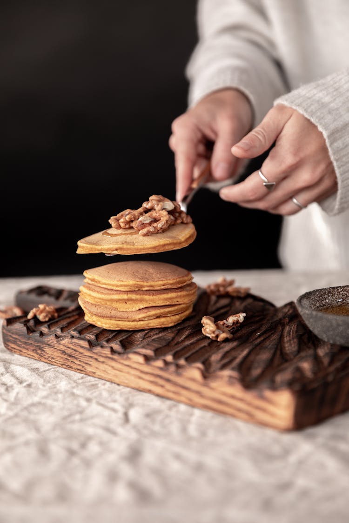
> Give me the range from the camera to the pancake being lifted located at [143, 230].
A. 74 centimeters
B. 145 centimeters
A
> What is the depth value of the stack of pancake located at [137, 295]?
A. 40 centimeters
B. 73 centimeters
B
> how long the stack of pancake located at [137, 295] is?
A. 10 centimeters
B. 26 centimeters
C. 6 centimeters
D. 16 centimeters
A
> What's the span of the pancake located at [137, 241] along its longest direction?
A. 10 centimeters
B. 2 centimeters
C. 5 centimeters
A
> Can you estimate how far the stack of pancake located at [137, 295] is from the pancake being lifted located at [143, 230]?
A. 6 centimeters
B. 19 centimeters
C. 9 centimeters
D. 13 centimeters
A
